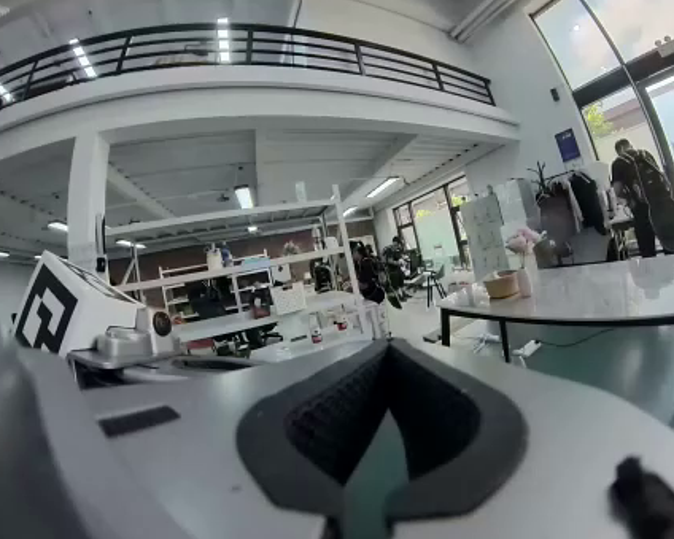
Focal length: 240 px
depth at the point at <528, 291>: 0.8 m
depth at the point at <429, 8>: 2.5 m
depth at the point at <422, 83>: 2.7 m
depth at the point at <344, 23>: 2.4 m
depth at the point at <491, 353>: 1.8 m
